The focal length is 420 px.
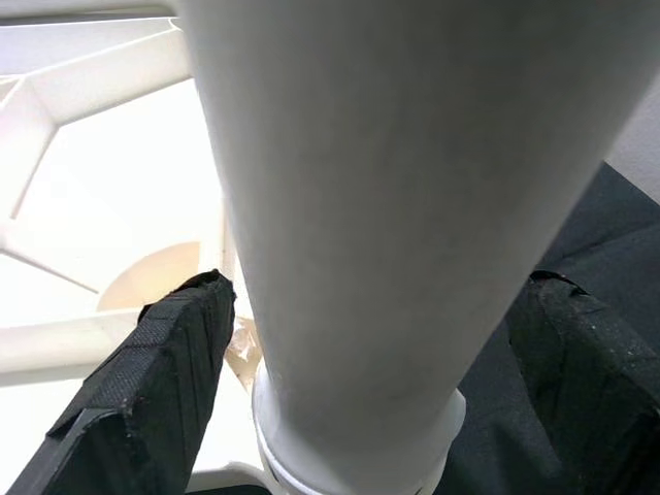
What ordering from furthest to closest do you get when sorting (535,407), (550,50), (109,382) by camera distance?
(535,407) > (109,382) > (550,50)

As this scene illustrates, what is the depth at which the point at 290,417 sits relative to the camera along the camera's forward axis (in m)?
0.086

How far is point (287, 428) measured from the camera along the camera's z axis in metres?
0.088

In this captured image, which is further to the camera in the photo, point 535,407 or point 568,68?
point 535,407

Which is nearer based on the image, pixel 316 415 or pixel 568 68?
pixel 568 68

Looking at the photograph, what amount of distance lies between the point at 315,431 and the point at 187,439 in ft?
0.080

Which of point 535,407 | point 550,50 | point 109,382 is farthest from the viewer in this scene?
point 535,407

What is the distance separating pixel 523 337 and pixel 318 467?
0.052 meters

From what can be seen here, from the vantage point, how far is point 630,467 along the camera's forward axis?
0.209 ft

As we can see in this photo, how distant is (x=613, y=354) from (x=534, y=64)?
2.03 inches

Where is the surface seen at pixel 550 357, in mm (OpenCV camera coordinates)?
(43, 22, 81)

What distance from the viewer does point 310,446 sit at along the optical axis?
86 millimetres

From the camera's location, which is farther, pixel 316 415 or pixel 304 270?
pixel 316 415

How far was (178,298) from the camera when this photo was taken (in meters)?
0.085

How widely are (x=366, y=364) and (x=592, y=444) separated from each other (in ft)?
0.139

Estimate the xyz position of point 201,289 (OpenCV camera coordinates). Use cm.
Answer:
(-2.9, 1.0, 9.4)

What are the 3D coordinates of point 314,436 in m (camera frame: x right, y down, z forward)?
(-0.003, 0.039, 0.084)

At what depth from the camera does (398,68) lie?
40 mm

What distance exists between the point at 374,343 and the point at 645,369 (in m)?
0.042

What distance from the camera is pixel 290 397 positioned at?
0.270 feet

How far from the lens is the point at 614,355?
67 mm

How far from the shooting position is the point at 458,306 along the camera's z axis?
6.4 centimetres
